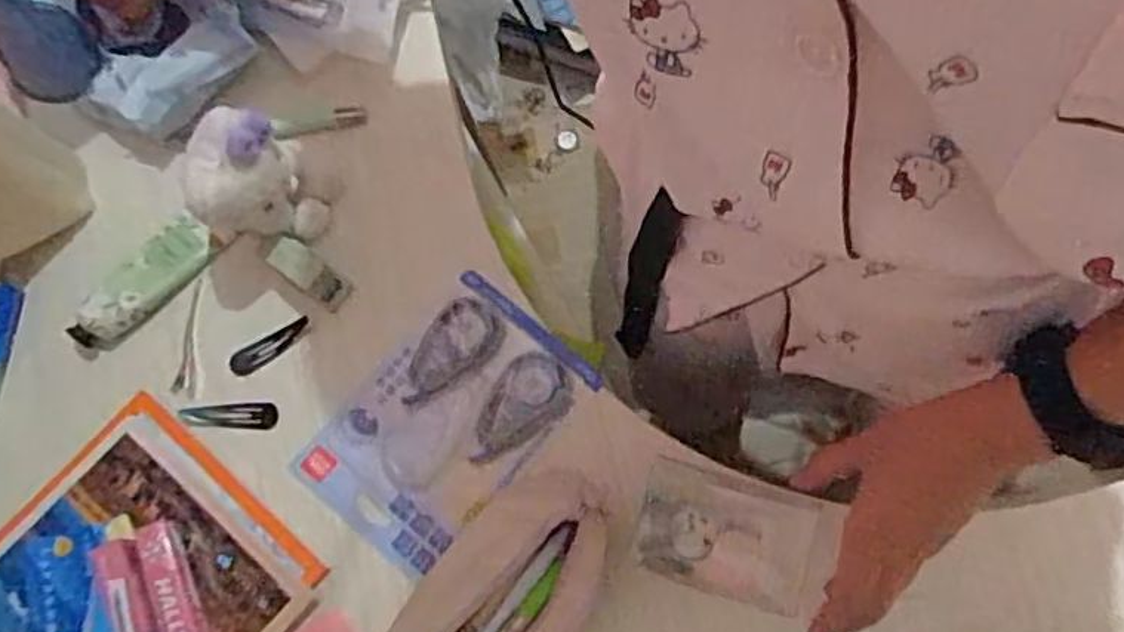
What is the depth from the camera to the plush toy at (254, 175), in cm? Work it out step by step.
Opposite edges: (179, 185), (326, 185)
Real size across the view ≈ 10.1 cm
Size in pixels = 326 - 179 = 147 px
Focal length ≈ 850 px
Depth = focal length * real size / size in pixels = 850 * 10.1 / 147 = 58.4 cm
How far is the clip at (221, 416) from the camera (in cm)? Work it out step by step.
Opposite edges: (177, 416), (278, 416)
Real size across the view ≈ 7.1 cm
Size in pixels = 278 - 177 = 101 px
Depth = focal length * real size / size in pixels = 850 * 7.1 / 101 = 59.8 cm
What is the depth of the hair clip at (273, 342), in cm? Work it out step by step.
Opposite edges: (230, 371), (309, 324)
Real size across the view ≈ 6.6 cm
Size in pixels = sqrt((309 - 230)^2 + (371 - 324)^2) = 92 px
Depth = focal length * real size / size in pixels = 850 * 6.6 / 92 = 61.0 cm
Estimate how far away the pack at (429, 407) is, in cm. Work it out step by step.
Opposite edges: (538, 321), (350, 529)
Real size across the view ≈ 19.8 cm
Size in pixels = sqrt((538 - 350)^2 + (529 - 321)^2) = 280 px
Depth = focal length * real size / size in pixels = 850 * 19.8 / 280 = 60.1 cm
